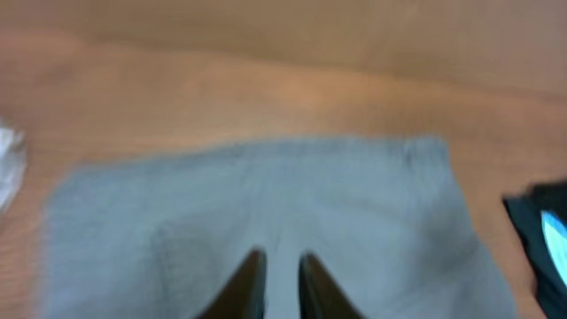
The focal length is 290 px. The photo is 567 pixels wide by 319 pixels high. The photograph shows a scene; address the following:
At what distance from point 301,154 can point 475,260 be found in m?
0.297

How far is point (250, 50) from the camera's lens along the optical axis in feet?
1.358

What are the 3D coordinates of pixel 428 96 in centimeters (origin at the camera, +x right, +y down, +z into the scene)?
(26.2, -11.8, 52.3)

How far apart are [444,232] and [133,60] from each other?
50.4 centimetres

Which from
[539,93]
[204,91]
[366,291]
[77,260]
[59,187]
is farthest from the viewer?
[539,93]

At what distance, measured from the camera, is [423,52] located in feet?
1.466

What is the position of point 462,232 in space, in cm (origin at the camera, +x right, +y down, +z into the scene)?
(26.7, 10.8, 42.8)

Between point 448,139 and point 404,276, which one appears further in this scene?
point 448,139

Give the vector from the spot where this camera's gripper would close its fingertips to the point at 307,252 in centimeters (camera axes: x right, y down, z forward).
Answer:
(2.9, 7.9, 25.9)

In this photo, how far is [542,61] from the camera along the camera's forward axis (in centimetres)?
48.8

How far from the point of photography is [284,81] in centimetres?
44.7

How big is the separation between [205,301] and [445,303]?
307mm

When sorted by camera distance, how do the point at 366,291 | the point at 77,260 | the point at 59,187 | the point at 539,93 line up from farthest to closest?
the point at 539,93, the point at 366,291, the point at 59,187, the point at 77,260

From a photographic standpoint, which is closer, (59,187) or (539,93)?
(59,187)

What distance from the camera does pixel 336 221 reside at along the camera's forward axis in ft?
1.248

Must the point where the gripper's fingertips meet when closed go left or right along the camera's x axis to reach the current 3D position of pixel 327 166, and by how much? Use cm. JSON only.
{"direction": "right", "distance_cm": 6.1}

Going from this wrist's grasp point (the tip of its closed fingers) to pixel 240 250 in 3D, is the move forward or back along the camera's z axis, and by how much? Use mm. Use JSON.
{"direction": "forward", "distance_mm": 239}

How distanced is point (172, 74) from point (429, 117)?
0.425m

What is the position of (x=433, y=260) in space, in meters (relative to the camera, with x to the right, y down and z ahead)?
(0.207, 0.139, 0.397)

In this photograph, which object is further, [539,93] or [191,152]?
[539,93]

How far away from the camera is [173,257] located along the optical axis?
31.3 centimetres

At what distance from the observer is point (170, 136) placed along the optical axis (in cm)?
36.5

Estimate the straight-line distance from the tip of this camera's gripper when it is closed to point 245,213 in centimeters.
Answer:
26.4

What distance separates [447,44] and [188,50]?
0.385 meters

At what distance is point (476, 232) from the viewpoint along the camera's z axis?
0.435 m

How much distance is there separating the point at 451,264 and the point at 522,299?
121 millimetres

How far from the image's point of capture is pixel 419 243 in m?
0.402
